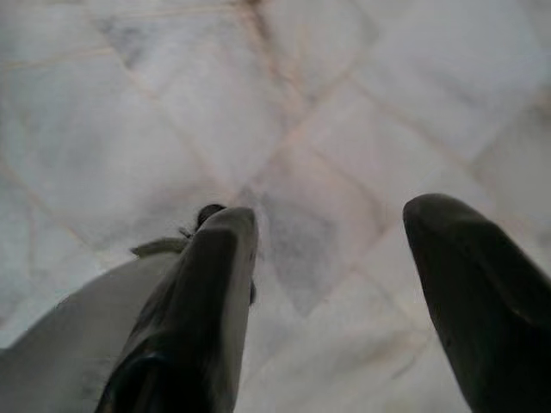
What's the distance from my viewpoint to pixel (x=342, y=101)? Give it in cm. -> 63.2 cm
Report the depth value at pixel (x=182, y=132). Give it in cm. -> 63.9 cm
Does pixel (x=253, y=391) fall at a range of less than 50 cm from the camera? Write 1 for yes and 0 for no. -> 0
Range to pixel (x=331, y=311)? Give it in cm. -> 64.5 cm
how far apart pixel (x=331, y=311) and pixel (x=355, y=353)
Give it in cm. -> 9.2 cm
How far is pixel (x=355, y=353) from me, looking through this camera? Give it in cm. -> 64.8 cm
